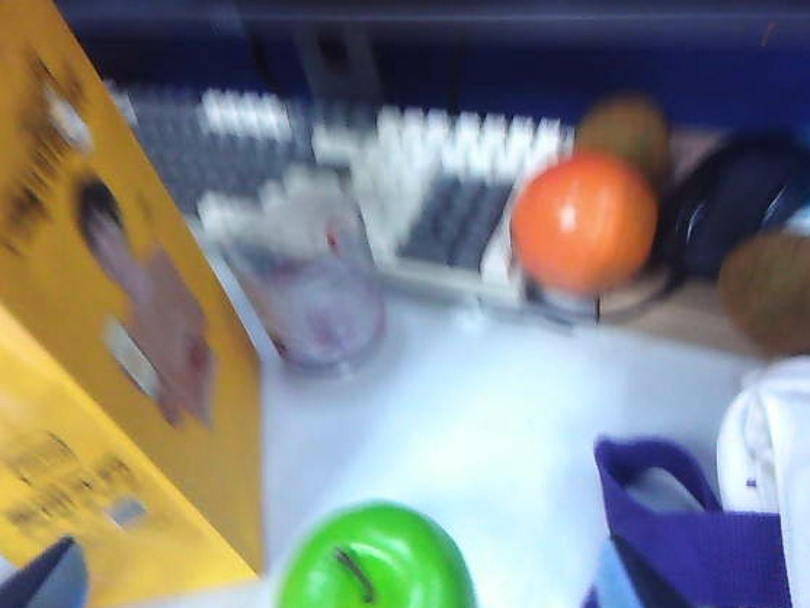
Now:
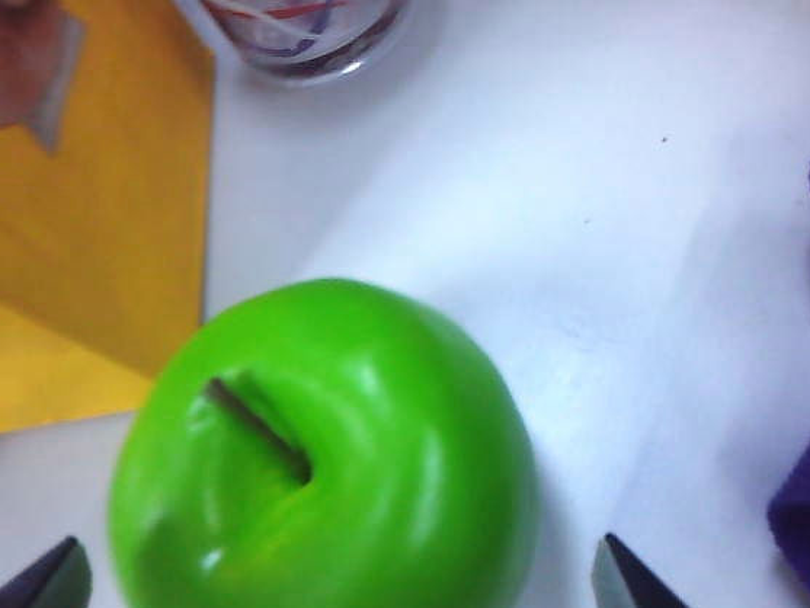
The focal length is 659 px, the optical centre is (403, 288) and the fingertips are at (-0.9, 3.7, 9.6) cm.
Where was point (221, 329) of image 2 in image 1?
[327, 527]
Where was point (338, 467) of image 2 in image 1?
[391, 591]
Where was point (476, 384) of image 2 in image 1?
[450, 552]
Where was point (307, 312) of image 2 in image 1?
[371, 518]
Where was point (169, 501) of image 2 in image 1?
out of view
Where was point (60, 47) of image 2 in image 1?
[209, 369]
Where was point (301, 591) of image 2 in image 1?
out of view
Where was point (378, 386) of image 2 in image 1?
[408, 552]
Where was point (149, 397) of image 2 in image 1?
[286, 565]
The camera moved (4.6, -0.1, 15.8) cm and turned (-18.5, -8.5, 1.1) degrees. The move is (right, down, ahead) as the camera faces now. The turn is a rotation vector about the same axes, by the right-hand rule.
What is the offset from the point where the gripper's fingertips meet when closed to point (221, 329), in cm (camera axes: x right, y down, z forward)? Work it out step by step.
In image 1: (327, 527)
Lens distortion: small
Without the rotation = (327, 527) rotated by (18.5, 8.5, -1.1) degrees = (430, 304)
Disparity in x = 430 - 221 = 209 px
Pixels from centre = 430 - 403 = 27 px
Depth = (focal length × move right - pixels from centre × move ahead) / disparity = (659 × 4.6 - 27 × 15.8) / 209 = (3031.4 - 426.6) / 209 = 2604.8 / 209 = 12.5 cm
Right of the camera = (x - centre x) × depth / focal length = (221 - 403) × 12.5 / 659 = -3.5 cm
Down from the camera = (y - centre y) × depth / focal length = (329 - 288) × 12.5 / 659 = 0.8 cm
Offset = (right, down, depth) - fingertips = (-3.5, 0.8, 12.5) - (-0.9, 3.7, 9.6) = (-2.6, -2.9, 2.9) cm
Between the fingers? no
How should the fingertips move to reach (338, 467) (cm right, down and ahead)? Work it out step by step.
In image 1: (391, 591)
Lens distortion: small
Without the rotation = (391, 591) rotated by (18.5, 8.5, -1.1) degrees = (490, 360)
Disparity in x = 490 - 338 = 152 px
Pixels from centre = 490 - 403 = 87 px
Depth = (focal length × move right - pixels from centre × move ahead) / disparity = (659 × 4.6 - 87 × 15.8) / 152 = (3031.4 - 1374.6) / 152 = 1656.8 / 152 = 10.9 cm
Right of the camera = (x - centre x) × depth / focal length = (338 - 403) × 10.9 / 659 = -1.1 cm
Down from the camera = (y - centre y) × depth / focal length = (467 - 288) × 10.9 / 659 = 3.0 cm
Offset = (right, down, depth) - fingertips = (-1.1, 3.0, 10.9) - (-0.9, 3.7, 9.6) = (-0.2, -0.7, 1.3) cm
Between the fingers? no
